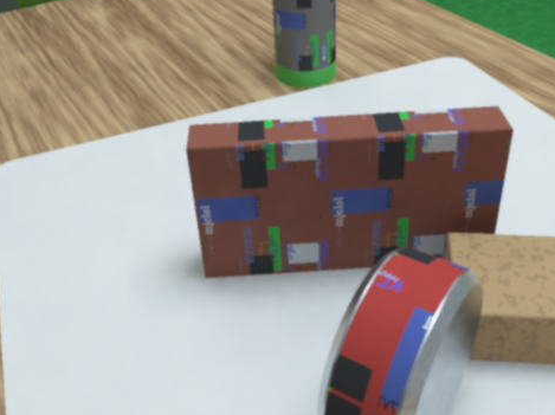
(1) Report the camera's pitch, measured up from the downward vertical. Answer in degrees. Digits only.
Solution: 51
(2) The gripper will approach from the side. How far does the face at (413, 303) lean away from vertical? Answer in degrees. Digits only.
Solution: 81
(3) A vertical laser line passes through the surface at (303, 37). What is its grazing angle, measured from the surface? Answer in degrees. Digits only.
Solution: 0
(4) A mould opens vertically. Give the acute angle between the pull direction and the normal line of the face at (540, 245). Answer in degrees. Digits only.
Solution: 0
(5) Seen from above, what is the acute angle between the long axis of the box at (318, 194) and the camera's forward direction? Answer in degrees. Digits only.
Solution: 90
